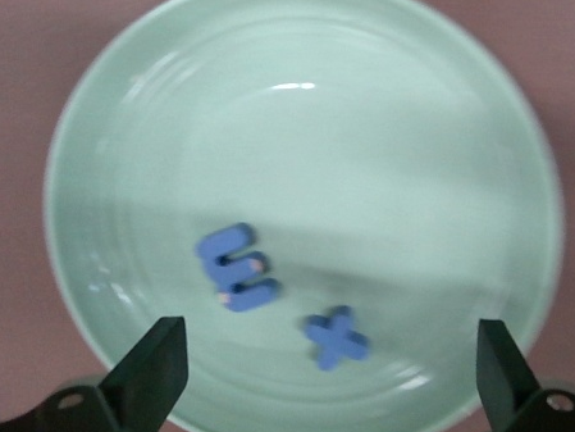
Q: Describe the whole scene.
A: A pale green round plate sits on a brownish-pink surface, with two small blue pieces on it, one shaped like a letter E and the other like an X or plus sign. Two black gripper fingers come in from the bottom corners of the view. The picture is a little blurry, and light reflects off the shiny plate.
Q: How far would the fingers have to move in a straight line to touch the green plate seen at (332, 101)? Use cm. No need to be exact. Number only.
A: 9
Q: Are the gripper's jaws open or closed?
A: The jaws are open, with a wide gap between them.
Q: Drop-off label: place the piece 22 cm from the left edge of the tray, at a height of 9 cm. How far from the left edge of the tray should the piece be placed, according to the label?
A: The label says to place it 22 cm from the left edge of the tray.
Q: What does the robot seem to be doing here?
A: It seems to be reaching toward a plate to pick up or place small blue pieces.
